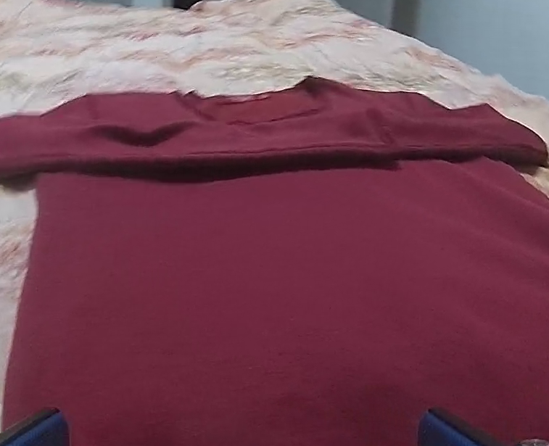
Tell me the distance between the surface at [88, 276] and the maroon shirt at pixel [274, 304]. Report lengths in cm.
9.5
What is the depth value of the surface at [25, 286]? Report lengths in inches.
9.7
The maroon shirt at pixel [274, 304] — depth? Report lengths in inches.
10.1
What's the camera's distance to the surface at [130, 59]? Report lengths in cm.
82.8
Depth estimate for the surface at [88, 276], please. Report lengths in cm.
26.3
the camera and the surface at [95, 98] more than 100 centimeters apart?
no
